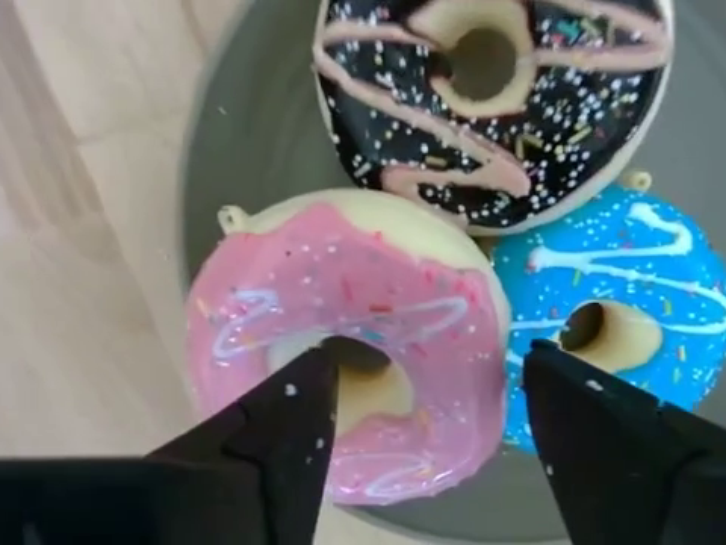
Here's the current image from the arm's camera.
The picture puts the surface at (490, 150) at a depth of 111 millimetres.
Relative to the camera, the surface at (120, 138) sits at a depth of 149 millimetres.
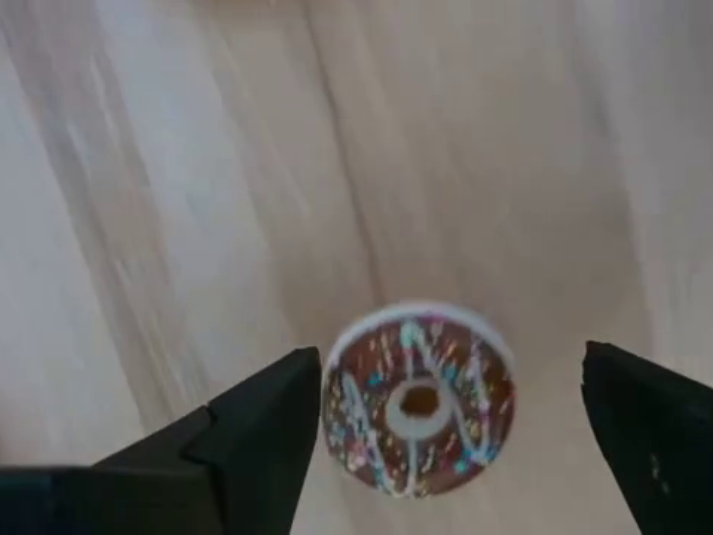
The picture puts the surface at (219, 186) at a depth of 130 millimetres.
Relative to the camera, the surface at (404, 400) sits at a depth of 114 millimetres.
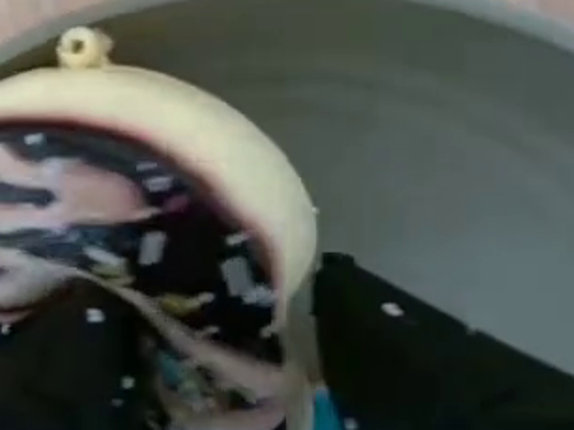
The picture puts the surface at (406, 401) at a depth of 76 millimetres.
Relative to the camera, the chocolate donut seen at (111, 208) sits at a depth of 83 millimetres.
